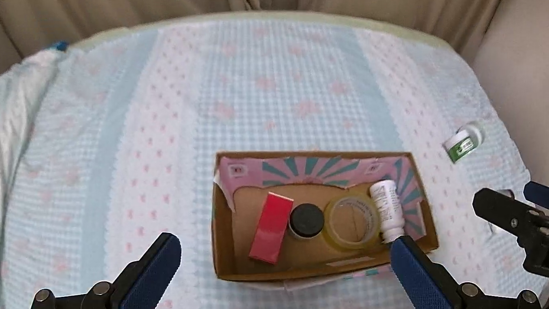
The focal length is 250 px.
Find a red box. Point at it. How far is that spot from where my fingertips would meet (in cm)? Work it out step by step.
Where the fingertips would meet: at (286, 232), depth ~ 13.1 cm
Red box: at (269, 233), depth ~ 35.0 cm
Forward = object depth - fingertip depth = 35.0 - 13.1 = 21.9 cm
Right of the fingertips ~ -2.5 cm
Down from the fingertips ~ 6.1 cm
Distance = sqrt(forward**2 + right**2 + down**2) = sqrt(21.9**2 + (-2.5)**2 + 6.1**2) = 22.9 cm
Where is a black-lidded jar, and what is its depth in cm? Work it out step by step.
Position in the image: (306, 221)
Opposite edges: (289, 220), (324, 220)
Size in pixels = 324 - 289 = 35 px
Actual size ~ 5.2 cm
Distance = focal length * actual size / size in pixels = 250 * 5.2 / 35 = 37.1 cm
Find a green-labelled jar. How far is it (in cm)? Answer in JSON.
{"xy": [464, 146], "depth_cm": 45.9}
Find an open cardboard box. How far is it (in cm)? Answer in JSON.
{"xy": [222, 241], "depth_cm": 31.1}
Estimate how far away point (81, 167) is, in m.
0.390
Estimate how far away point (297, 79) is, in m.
0.544
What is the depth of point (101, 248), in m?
0.333
